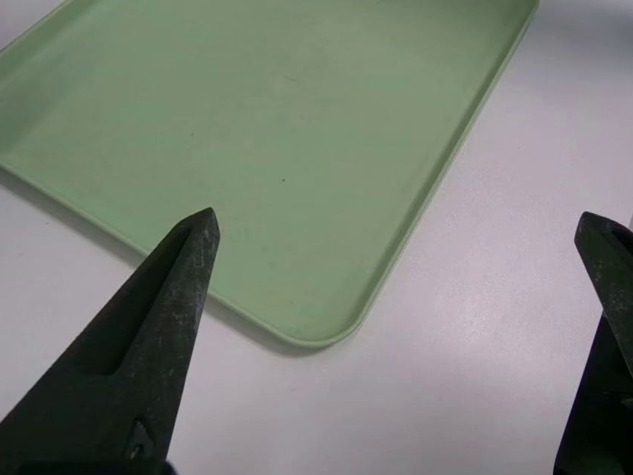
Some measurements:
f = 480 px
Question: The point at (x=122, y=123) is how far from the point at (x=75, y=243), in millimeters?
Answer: 82 millimeters

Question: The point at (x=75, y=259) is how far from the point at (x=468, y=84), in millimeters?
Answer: 295 millimeters

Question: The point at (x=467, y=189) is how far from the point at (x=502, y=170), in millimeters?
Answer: 34 millimeters

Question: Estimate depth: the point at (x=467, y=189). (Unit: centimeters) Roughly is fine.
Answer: 33 centimeters

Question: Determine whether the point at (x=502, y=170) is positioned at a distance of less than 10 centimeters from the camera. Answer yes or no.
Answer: no

